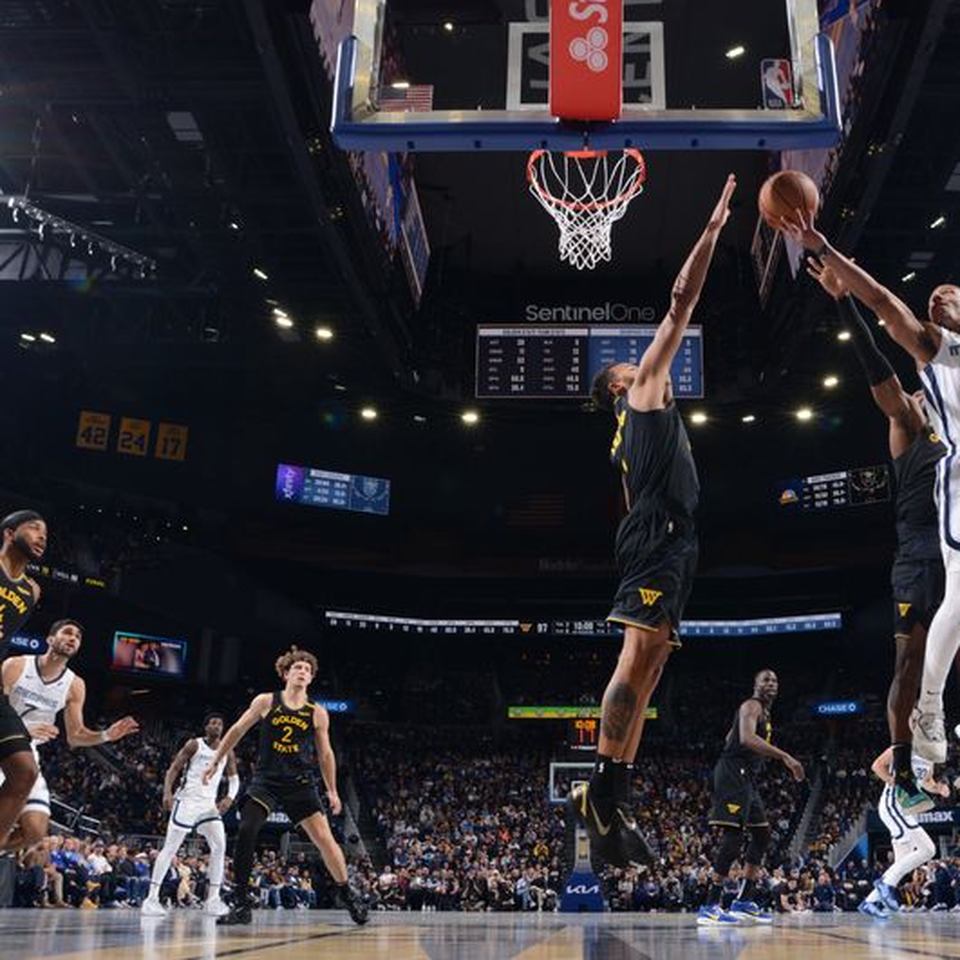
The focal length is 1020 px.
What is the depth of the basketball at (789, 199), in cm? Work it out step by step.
Edges: (758, 201), (820, 201)
Physical span ≈ 30.7 cm
Span in pixels = 820 − 758 = 62 px
Depth = focal length × physical span / span in pixels = 1020 × 30.7 / 62 = 505.1 cm
